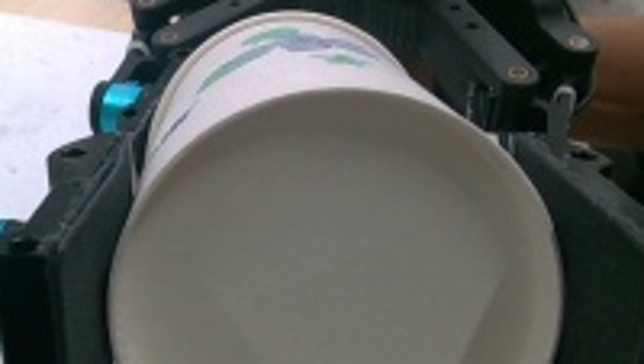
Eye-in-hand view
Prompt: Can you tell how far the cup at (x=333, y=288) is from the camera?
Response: 82 mm

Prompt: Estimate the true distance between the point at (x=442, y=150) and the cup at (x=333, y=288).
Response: 20 mm

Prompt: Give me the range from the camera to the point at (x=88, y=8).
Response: 554 mm

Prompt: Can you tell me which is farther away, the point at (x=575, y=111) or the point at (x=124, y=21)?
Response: the point at (x=124, y=21)

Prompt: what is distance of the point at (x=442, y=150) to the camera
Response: 81 mm

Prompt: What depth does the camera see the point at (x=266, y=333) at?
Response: 82 mm

